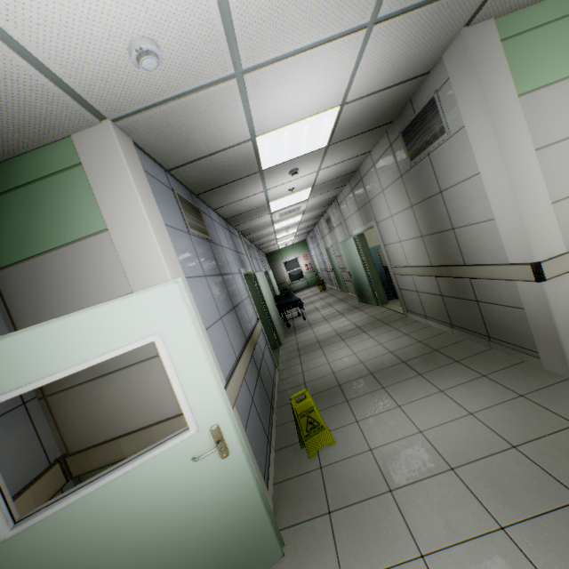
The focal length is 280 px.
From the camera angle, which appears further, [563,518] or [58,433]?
[58,433]

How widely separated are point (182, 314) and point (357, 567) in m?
1.92

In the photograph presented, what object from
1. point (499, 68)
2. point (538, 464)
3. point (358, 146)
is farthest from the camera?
point (358, 146)

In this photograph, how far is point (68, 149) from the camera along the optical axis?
6.71ft

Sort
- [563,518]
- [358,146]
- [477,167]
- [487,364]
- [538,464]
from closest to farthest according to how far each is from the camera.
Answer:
[563,518]
[538,464]
[477,167]
[487,364]
[358,146]

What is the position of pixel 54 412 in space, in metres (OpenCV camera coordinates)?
(-1.74, 0.96, 2.15)

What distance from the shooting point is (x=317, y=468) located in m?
2.71

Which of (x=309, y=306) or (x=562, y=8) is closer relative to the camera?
(x=562, y=8)

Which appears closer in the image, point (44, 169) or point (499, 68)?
point (44, 169)

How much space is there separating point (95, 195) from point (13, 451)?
1.79 metres

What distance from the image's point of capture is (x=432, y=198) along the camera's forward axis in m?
3.77

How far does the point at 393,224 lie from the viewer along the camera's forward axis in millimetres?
5223

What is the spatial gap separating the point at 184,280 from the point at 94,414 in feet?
3.95

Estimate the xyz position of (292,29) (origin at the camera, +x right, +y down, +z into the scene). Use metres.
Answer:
(0.05, -1.62, 1.81)

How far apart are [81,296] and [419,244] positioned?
447 centimetres

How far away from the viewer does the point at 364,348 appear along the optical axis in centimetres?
527

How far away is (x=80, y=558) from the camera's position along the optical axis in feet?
5.01

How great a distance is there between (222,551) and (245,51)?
3214 millimetres

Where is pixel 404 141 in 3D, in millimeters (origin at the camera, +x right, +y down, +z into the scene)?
(1653, -1972, 3932)

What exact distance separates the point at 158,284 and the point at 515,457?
2.83 m

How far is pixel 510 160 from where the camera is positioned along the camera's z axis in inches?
99.4

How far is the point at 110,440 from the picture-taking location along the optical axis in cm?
210

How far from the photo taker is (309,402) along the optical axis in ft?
9.82
